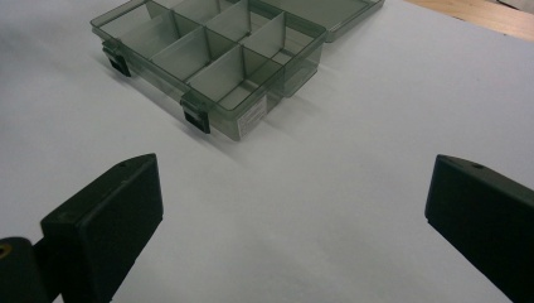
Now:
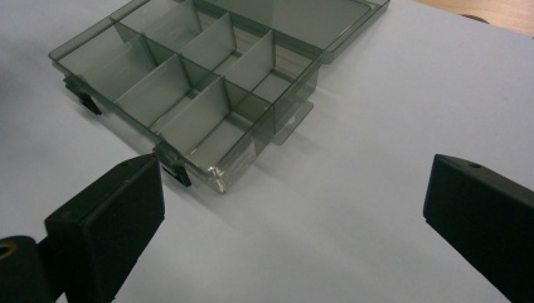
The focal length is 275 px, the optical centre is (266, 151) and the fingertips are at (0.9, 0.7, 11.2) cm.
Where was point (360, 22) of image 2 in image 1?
[358, 13]
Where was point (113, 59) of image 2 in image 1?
[147, 29]
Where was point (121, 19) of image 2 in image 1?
out of view
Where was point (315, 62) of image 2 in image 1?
[319, 38]
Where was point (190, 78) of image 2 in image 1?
[211, 50]
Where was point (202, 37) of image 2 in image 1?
[224, 14]
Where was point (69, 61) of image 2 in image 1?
[109, 28]
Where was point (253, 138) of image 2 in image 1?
[267, 91]
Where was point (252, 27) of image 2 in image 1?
[266, 9]
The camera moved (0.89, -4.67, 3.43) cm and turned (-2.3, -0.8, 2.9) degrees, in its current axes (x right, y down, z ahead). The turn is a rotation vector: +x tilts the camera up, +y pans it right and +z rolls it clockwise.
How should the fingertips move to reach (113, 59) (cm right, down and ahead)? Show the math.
In image 1: (147, 29)
Lens distortion: small
Without the rotation = (147, 29) rotated by (2.3, 0.8, -2.9) degrees = (143, 23)
Disparity in y = 23 - 59 = -36 px
Pixels from centre = 23 - 151 = -128 px
Depth = (focal length · move down - pixels from centre · move ahead) / disparity = (275 · (-4.67) - (-128) · 3.43) / (-36) = (-1284.25 - (-439.04)) / (-36) = -845.21 / (-36) = 23.5 cm
Right of the camera = (x - centre x) · depth / focal length = (113 - 266) · 23.5 / 275 = -13.1 cm
Down from the camera = (y - centre y) · depth / focal length = (59 - 151) · 23.5 / 275 = -7.9 cm
Offset = (right, down, depth) - fingertips = (-13.1, -7.9, 23.5) - (0.9, 0.7, 11.2) = (-14.0, -8.6, 12.3) cm
Would closing now pinch that exact spot? no
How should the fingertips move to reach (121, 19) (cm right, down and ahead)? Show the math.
In image 1: out of view, so can't triangulate
Estimated depth ≈ 26.3 cm
Right of the camera ≈ -14.0 cm
Down from the camera ≈ -12.7 cm
Offset = (right, down, depth) - fingertips = (-14.0, -12.7, 26.3) - (0.9, 0.7, 11.2) = (-14.9, -13.4, 15.1) cm
Would closing now pinch that exact spot? no
